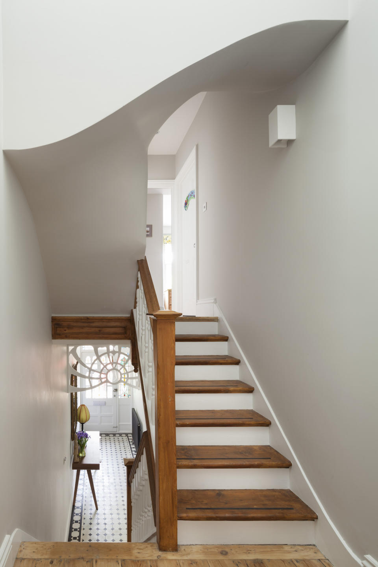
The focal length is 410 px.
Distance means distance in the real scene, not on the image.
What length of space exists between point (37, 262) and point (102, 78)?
1.43m

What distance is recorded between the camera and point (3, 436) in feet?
6.16

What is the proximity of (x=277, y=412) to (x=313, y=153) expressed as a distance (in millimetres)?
1534

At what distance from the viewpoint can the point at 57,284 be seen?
131 inches

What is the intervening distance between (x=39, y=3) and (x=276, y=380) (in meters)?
2.36

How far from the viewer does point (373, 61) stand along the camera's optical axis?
1583mm

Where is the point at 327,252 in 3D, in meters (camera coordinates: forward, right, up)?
(1.92, 0.65, 0.15)

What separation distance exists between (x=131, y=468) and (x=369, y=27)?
11.9 feet

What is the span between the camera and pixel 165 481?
1.88m

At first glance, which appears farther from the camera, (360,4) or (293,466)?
(293,466)

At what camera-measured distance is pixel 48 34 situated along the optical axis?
189 centimetres

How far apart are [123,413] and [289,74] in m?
9.58

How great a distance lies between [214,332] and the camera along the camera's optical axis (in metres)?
3.94

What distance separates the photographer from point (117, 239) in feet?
9.67

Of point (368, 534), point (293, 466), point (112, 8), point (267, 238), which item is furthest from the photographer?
point (267, 238)

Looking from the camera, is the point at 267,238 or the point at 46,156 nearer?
the point at 46,156

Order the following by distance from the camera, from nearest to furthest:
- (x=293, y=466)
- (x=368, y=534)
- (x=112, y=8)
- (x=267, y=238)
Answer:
(x=368, y=534), (x=112, y=8), (x=293, y=466), (x=267, y=238)

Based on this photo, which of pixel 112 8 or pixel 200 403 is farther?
pixel 200 403

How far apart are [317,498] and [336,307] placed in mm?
974

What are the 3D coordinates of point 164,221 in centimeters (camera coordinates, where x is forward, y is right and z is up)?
(1088, -66, 164)

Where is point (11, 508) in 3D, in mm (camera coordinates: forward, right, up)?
(1983, -862, -1094)

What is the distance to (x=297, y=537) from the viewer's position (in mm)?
2006

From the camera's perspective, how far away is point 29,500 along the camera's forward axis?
8.05 feet
